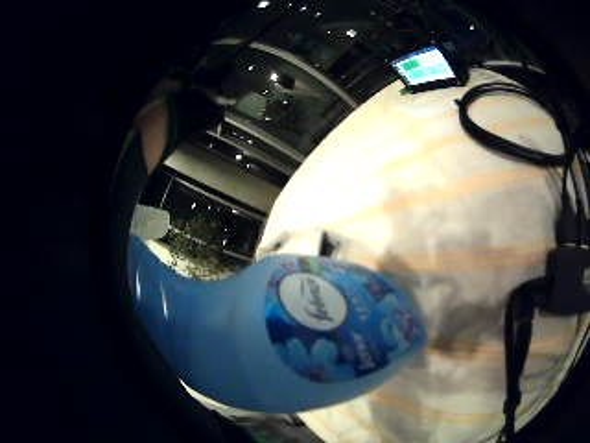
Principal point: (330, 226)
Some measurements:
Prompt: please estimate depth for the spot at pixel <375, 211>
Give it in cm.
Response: 16.4

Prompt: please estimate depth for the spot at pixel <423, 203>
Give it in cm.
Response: 11.7

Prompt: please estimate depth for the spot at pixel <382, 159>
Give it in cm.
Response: 19.1

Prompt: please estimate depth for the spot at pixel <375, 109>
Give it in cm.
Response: 29.1

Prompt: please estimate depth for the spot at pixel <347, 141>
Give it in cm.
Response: 33.7

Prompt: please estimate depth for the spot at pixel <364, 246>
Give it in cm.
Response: 15.5

